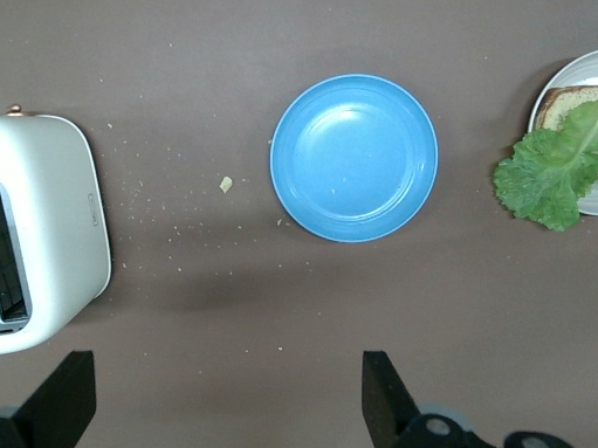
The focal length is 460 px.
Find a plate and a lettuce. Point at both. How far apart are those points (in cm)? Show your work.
Plate: pixel (355, 142), depth: about 54.4 cm
Lettuce: pixel (552, 169), depth: about 51.0 cm
Offset across the image: about 22.0 cm
Depth offset = 54.4 - 51.0 = 3.4 cm
Total distance = sqrt(offset across the image^2 + depth offset^2) = sqrt(22.0^2 + 3.4^2) = 22.3 cm
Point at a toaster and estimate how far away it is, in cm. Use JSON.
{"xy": [16, 172], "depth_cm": 39.8}
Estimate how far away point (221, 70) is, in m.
0.54
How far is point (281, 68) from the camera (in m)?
0.54
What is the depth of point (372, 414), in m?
0.13
